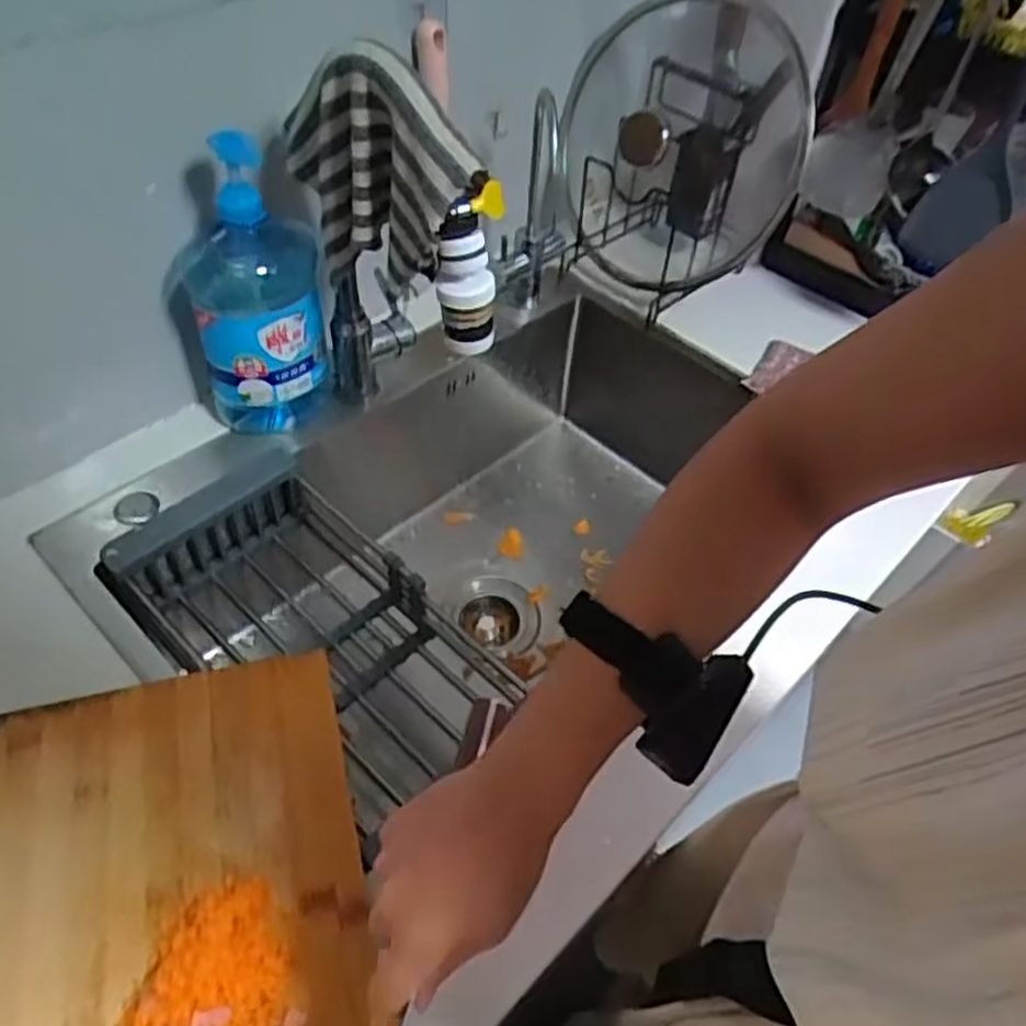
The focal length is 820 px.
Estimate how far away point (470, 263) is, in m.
0.582
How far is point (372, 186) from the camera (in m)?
0.591
